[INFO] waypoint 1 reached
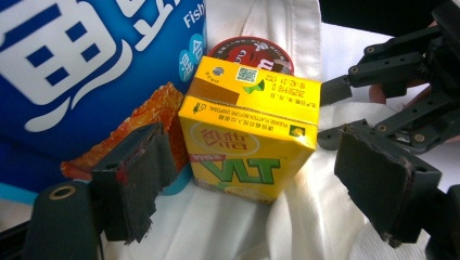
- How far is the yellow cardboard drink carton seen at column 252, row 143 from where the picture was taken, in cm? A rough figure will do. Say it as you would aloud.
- Eleven centimetres.
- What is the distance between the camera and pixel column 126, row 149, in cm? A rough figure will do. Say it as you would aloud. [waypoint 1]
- Seven centimetres.
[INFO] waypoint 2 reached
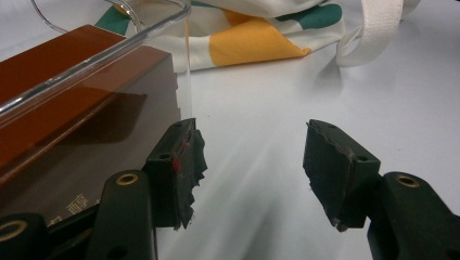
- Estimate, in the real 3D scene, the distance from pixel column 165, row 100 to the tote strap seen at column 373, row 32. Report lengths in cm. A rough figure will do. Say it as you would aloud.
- Fourteen centimetres.
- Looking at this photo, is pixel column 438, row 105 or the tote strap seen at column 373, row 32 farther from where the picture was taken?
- Pixel column 438, row 105.
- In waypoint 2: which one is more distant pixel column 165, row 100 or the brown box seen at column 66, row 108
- Pixel column 165, row 100.
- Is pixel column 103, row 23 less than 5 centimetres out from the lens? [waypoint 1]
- No.
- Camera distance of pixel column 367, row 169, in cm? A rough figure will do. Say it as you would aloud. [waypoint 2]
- Seven centimetres.
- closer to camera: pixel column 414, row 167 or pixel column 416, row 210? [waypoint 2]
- Pixel column 416, row 210.
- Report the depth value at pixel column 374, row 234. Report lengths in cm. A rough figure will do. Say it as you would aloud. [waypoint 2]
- Seven centimetres.
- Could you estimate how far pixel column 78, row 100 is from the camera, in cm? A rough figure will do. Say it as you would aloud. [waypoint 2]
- Eight centimetres.
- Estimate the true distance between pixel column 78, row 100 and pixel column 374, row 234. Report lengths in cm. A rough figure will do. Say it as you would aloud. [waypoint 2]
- Ten centimetres.
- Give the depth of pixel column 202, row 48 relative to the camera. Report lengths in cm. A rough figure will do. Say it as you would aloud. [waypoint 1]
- Fourteen centimetres.
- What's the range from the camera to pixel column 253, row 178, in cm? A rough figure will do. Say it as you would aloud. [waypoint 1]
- Fifteen centimetres.
